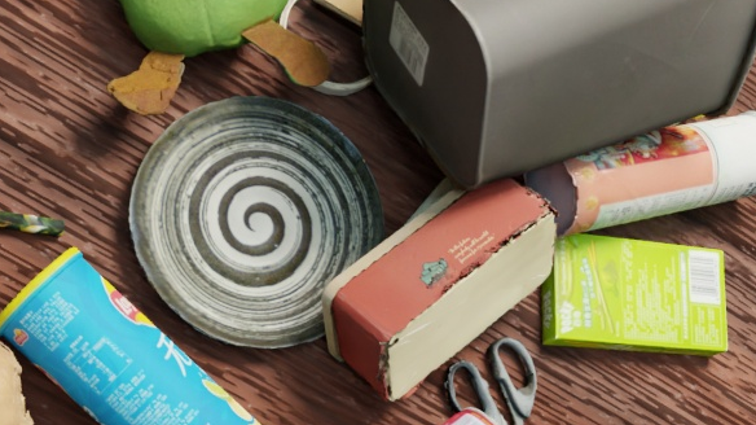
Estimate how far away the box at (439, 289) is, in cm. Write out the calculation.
Edge pixels: (340, 360), (540, 198)
Physical size: about 17.9 cm
Apparent size = sqrt((540 - 340)^2 + (360 - 198)^2) = 257 px
Focal length: about 1190 px
Distance from the camera = focal length * physical size / apparent size = 1190 * 17.9 / 257 = 82.9 cm
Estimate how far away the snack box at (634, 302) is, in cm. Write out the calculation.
Edge pixels: (542, 288), (726, 300)
Physical size: about 14.5 cm
Apparent size = sqrt((726 - 542)^2 + (300 - 288)^2) = 184 px
Distance from the camera = focal length * physical size / apparent size = 1190 * 14.5 / 184 = 93.8 cm
